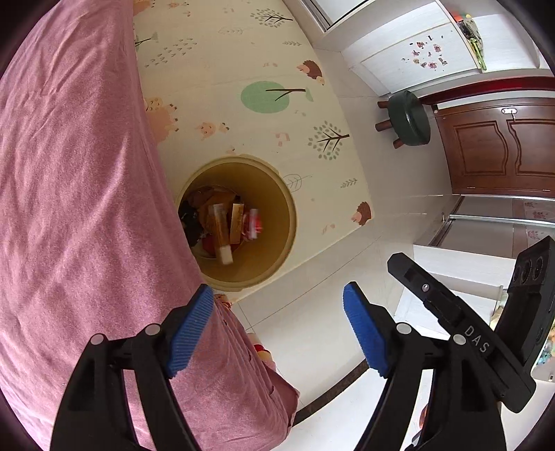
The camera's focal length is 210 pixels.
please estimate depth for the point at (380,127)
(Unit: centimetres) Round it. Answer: approx. 103cm
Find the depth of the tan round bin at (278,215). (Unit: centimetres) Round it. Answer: approx. 55cm
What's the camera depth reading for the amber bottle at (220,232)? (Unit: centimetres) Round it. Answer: approx. 64cm
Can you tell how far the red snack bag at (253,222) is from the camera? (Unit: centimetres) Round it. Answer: approx. 64cm
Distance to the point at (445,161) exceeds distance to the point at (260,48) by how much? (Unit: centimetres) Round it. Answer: approx. 96cm
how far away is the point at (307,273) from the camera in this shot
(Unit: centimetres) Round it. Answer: approx. 89cm
